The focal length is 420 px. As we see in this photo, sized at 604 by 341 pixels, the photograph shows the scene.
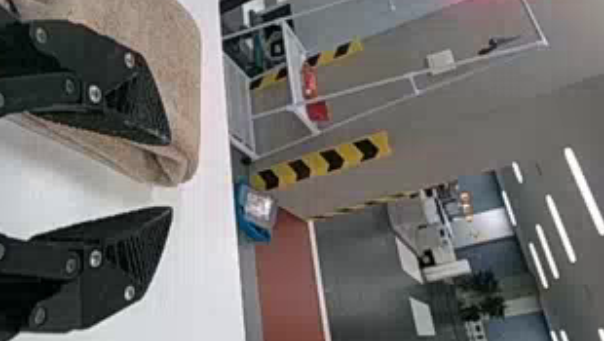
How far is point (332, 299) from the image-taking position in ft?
10.49

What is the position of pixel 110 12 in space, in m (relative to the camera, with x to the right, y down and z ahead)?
(-0.143, -0.118, 0.319)

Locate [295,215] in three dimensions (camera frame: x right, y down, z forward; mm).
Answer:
(-44, 303, 2868)

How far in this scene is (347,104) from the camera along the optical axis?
228.2cm

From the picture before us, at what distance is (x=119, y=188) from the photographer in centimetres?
32.8

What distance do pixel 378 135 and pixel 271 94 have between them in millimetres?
728

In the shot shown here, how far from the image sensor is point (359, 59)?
7.753ft

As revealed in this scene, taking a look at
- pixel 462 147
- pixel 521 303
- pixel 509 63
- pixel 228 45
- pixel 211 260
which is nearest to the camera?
pixel 211 260

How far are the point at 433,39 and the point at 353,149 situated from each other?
71.8cm

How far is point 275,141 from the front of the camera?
2357 mm

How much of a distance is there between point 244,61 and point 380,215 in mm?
3831

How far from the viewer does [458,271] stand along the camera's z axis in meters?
8.25

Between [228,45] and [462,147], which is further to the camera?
[228,45]

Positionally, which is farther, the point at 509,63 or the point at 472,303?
the point at 472,303

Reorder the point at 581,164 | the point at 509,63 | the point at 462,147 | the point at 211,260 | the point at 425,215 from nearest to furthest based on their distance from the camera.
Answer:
1. the point at 211,260
2. the point at 509,63
3. the point at 462,147
4. the point at 581,164
5. the point at 425,215

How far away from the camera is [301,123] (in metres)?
2.33

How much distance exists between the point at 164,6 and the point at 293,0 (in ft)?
8.45

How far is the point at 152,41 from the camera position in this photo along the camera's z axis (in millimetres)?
354

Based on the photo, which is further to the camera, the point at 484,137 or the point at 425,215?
the point at 425,215

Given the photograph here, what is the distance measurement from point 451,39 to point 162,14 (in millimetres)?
2076

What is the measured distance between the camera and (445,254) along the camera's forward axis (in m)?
8.49

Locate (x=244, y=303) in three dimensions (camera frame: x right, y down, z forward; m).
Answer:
(-0.271, 0.628, 2.007)

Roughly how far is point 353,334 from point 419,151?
1869 millimetres
